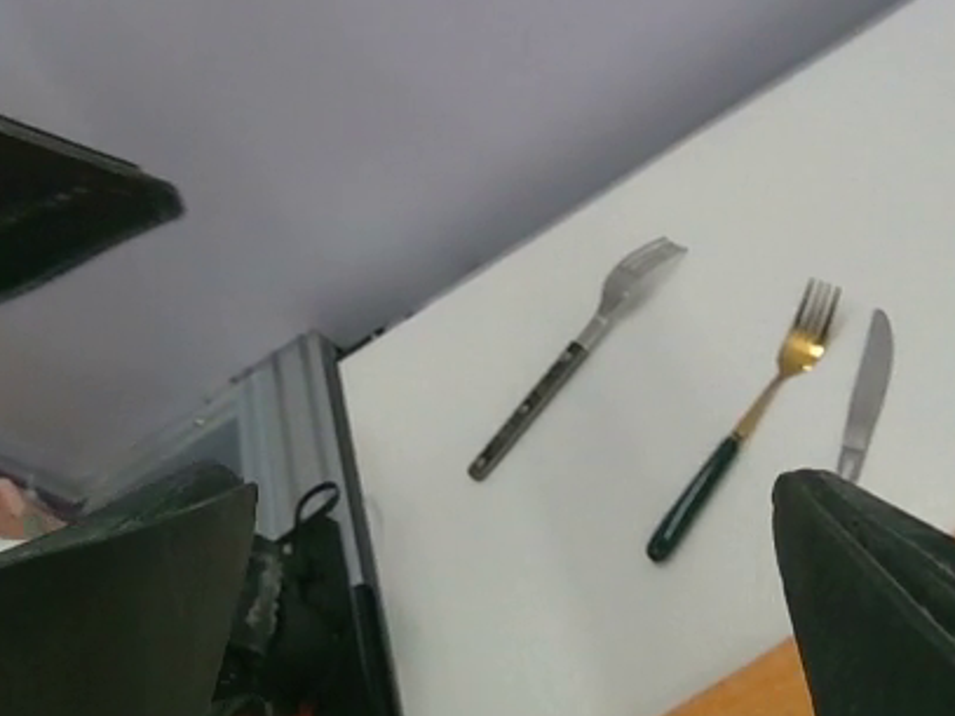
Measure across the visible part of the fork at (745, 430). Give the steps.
Physical size ≈ 19.3 cm
Opposite edges: (667, 557), (834, 288)
Size in pixels = √((834 - 667)² + (557 - 288)²) = 317 px
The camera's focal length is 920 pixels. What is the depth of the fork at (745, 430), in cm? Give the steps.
Depth = focal length · physical size / size in pixels = 920 · 19.3 / 317 = 56.0 cm
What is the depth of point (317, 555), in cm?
64.2
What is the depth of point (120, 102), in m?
0.61
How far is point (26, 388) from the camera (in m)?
0.76
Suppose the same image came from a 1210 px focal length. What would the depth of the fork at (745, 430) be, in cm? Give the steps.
Depth = focal length · physical size / size in pixels = 1210 · 19.3 / 317 = 73.7 cm
